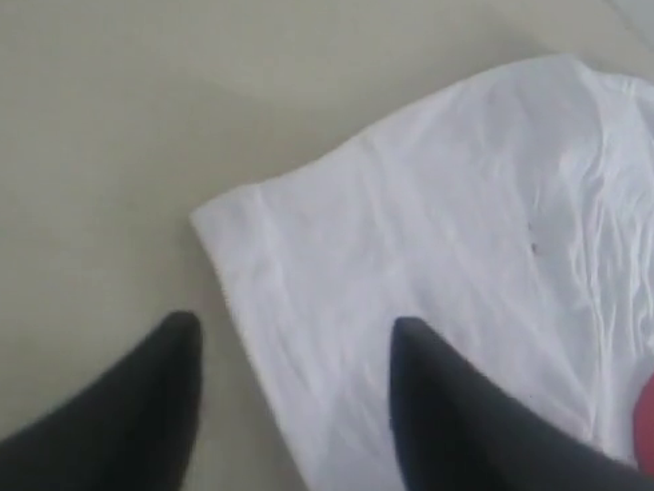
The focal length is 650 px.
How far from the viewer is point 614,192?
320 millimetres

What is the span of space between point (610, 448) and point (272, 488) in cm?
17.1

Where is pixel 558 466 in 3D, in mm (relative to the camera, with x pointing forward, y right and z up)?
(63, 22, -20)

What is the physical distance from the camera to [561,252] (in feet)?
0.905

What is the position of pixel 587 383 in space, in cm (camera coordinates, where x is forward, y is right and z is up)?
(27.2, 10.5, -5.5)

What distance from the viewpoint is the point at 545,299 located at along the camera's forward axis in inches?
10.36

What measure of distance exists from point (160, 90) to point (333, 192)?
0.057m

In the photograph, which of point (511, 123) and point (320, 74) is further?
point (511, 123)

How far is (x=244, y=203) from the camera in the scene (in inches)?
6.56

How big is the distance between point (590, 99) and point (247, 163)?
0.201 metres

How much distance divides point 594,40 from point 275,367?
280 mm

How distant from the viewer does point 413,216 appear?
0.712ft

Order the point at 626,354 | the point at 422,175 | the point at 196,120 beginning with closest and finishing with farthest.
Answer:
the point at 196,120
the point at 422,175
the point at 626,354

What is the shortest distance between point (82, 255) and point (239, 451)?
0.061m

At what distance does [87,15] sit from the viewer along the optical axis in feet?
0.509

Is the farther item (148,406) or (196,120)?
(196,120)

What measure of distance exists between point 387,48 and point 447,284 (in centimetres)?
8.5

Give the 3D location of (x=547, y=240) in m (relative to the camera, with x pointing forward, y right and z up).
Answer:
(0.271, 0.090, 0.002)

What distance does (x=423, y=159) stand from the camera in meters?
0.228

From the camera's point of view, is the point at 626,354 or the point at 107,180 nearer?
the point at 107,180

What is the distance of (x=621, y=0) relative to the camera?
14.90 inches

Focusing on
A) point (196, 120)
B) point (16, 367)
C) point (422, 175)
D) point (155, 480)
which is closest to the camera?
point (155, 480)

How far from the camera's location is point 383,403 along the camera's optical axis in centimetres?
19.1
